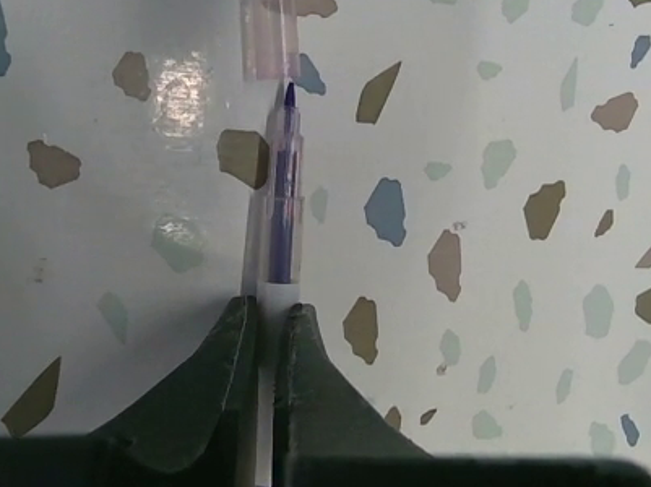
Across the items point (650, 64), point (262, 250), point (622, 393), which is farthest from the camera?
point (622, 393)

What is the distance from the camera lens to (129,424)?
0.080 metres

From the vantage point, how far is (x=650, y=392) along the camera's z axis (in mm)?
240

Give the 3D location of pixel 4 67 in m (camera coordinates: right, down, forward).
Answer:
(-0.062, -0.034, 0.118)

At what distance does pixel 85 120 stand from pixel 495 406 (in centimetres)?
14.8

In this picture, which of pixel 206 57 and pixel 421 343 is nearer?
pixel 206 57

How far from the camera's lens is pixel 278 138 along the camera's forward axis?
14.8 cm

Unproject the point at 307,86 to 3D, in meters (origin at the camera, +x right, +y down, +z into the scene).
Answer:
(-0.004, -0.037, 0.149)

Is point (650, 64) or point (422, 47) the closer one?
point (422, 47)

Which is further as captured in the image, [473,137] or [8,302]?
[473,137]

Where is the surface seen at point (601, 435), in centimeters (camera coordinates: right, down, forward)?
(9.8, 6.8, 23.1)

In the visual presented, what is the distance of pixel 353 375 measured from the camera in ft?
0.567

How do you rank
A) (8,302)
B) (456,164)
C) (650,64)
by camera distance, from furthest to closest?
(650,64) → (456,164) → (8,302)

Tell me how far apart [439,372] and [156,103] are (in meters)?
0.111

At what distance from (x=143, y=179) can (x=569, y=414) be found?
0.165m

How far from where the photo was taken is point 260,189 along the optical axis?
0.149 m

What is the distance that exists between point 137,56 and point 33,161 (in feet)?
0.099

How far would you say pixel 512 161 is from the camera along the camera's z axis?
18.4 cm

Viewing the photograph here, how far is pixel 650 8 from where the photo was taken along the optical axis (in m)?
0.199

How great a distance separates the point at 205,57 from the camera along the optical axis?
136mm

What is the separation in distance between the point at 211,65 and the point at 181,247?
0.041 metres

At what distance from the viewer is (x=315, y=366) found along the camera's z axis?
0.104 metres

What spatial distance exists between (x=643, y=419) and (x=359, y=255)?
0.147 metres
